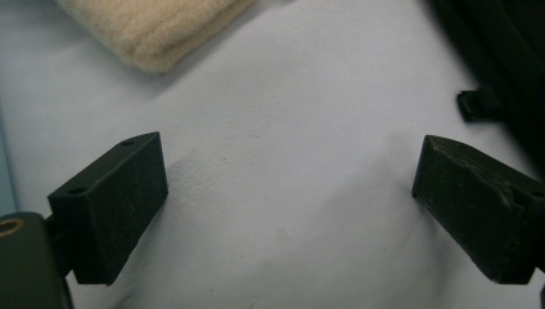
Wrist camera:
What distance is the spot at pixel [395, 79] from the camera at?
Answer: 12.4 cm
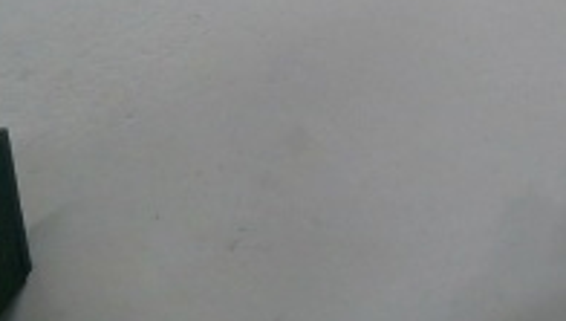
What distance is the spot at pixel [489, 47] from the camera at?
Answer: 12.2 cm
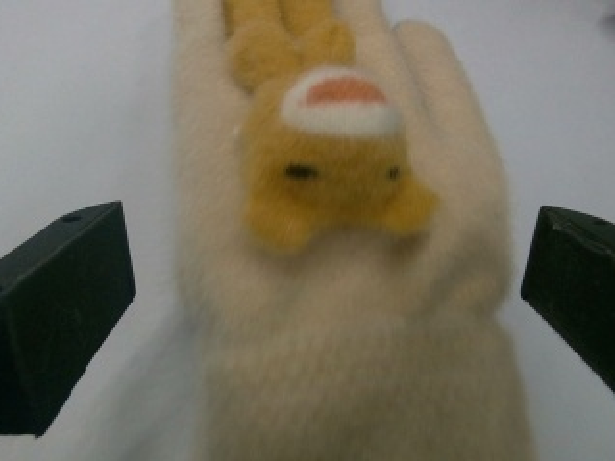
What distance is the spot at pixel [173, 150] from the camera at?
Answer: 14.8 cm
